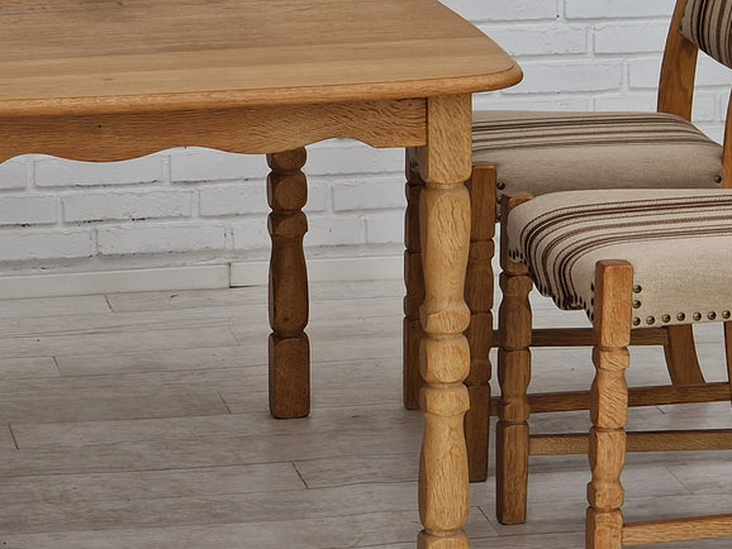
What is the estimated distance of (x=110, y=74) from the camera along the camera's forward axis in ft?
7.42

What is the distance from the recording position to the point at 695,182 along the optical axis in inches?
119

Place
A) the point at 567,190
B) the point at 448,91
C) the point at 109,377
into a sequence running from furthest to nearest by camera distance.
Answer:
1. the point at 109,377
2. the point at 567,190
3. the point at 448,91

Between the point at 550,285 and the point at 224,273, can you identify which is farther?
the point at 224,273

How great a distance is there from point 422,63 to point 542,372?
1.26 meters

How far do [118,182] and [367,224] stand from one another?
20.0 inches

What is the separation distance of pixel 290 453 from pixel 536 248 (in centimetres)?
63

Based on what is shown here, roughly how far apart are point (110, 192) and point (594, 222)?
149 centimetres

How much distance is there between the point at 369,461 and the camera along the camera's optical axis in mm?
3076

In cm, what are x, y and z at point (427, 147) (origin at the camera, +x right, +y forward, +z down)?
(7, 232, -15)

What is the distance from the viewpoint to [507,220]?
112 inches

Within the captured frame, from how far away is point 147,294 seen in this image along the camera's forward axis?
392 centimetres

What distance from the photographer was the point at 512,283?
2857 mm

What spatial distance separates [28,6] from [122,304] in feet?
4.07

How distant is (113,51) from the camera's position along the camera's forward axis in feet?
7.84

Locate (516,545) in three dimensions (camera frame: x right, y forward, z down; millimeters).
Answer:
(200, 2774, 365)

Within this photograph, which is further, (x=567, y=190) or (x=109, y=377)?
(x=109, y=377)

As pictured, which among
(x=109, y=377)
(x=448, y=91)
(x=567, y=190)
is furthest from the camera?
(x=109, y=377)

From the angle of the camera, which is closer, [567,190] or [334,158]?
[567,190]

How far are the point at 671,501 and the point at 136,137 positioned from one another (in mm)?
1120

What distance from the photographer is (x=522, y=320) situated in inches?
111

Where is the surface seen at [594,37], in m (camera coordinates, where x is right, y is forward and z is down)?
(0.44, 3.96, -0.46)

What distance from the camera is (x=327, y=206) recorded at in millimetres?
3987
